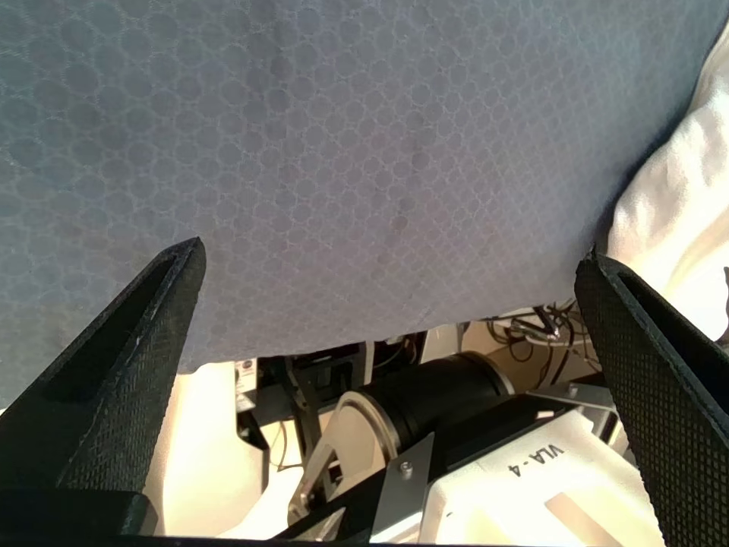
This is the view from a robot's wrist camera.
Where along the depth axis is the surface at (x=483, y=295), counting from the camera? Report lengths in m.
0.281 meters
Where along the depth axis is the surface at (x=209, y=136), counting from the camera? Report lengths in m.
0.146 meters
Where along the depth axis is the surface at (x=92, y=57), counting from the camera? Report lengths in m.
0.119 meters
Where along the depth axis is the surface at (x=463, y=115), counting from the camera? Report lengths in m.
0.195 meters
Where along the depth axis is the surface at (x=238, y=75), counting from the camera? Report lengths in m.
0.141 meters
Where along the depth axis is the surface at (x=509, y=109), counting from the camera? Report lengths in m.
0.207 meters
how far is the surface at (x=463, y=115) from the surface at (x=509, y=109) in real life
Report lengths in m.
0.025 meters
